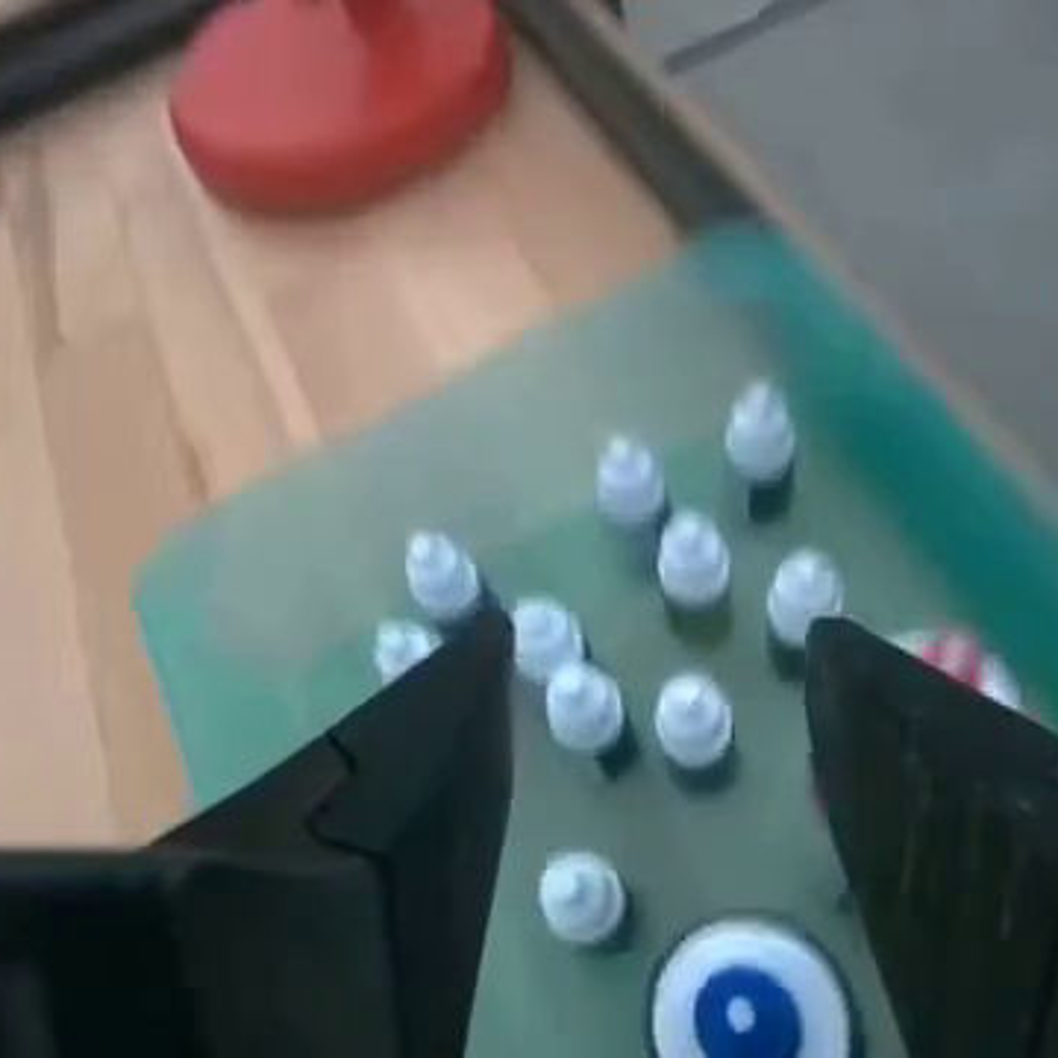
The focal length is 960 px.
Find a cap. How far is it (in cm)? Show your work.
Pixel: (809, 586)
Edges: (768, 622), (834, 568)
Size in pixels = √((834 − 768)² + (622 − 568)²) = 85 px
Physical size ≈ 2.1 cm
Distance = focal length × physical size ÷ size in pixels = 960 × 2.1 ÷ 85 = 23.7 cm
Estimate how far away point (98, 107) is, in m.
0.46
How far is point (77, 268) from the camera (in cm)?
40.3
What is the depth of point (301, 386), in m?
0.34
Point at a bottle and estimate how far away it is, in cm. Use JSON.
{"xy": [762, 442], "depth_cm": 24.7}
